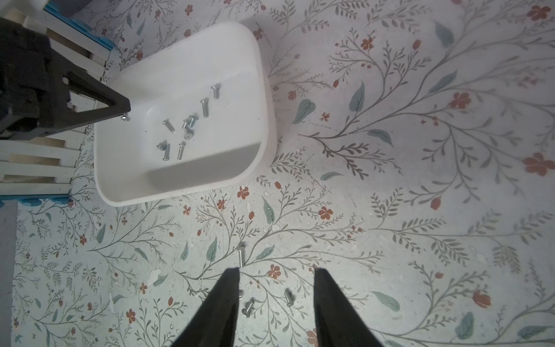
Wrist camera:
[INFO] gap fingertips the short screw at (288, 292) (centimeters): 14.9
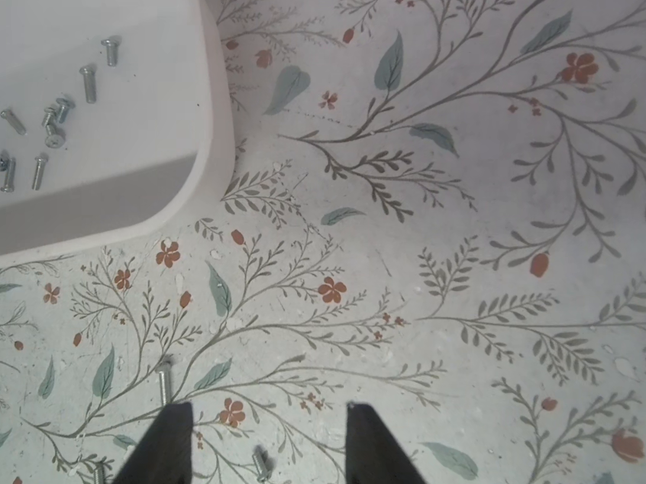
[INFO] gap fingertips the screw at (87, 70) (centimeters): 26.1
